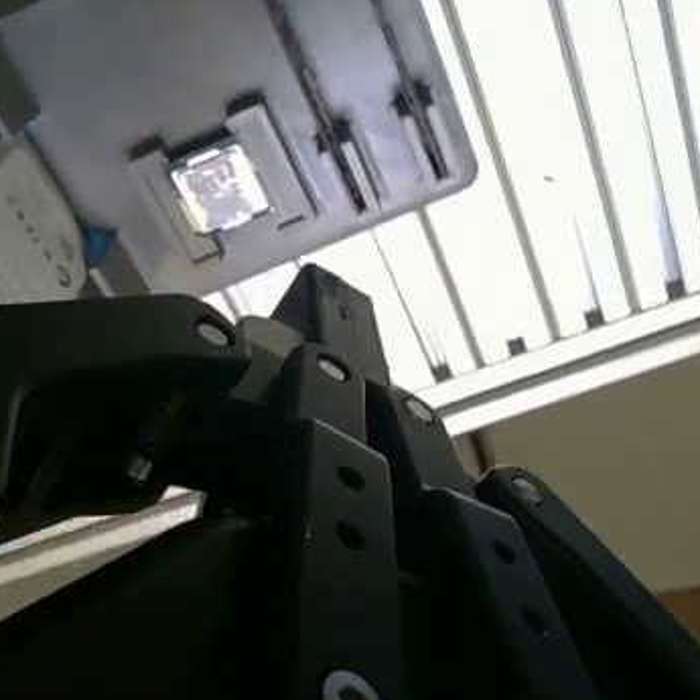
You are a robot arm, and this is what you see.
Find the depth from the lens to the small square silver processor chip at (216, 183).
33.9 centimeters.
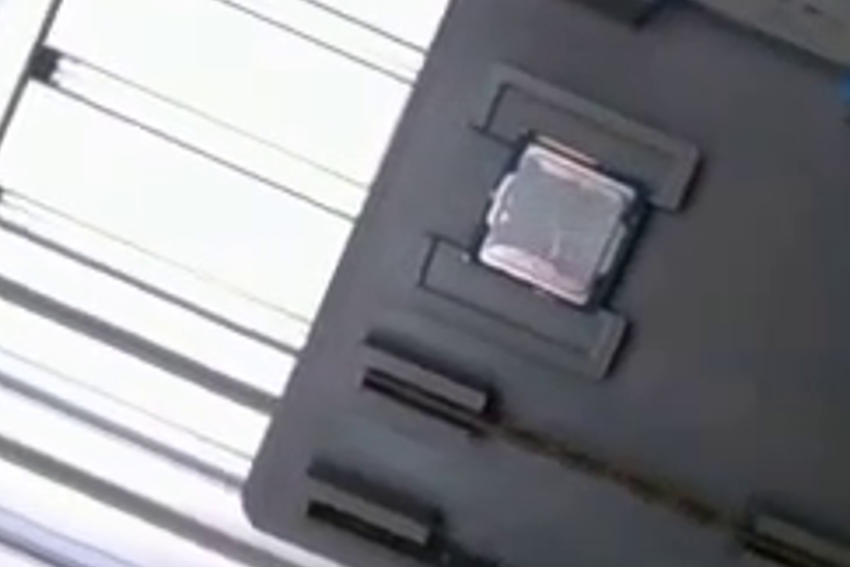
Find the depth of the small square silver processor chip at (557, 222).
34.8 centimeters.
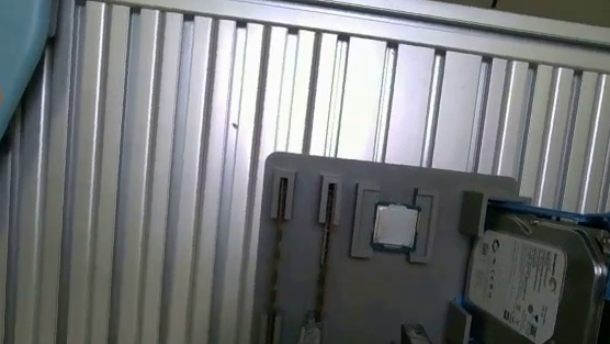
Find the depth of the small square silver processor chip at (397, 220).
33.6 centimeters.
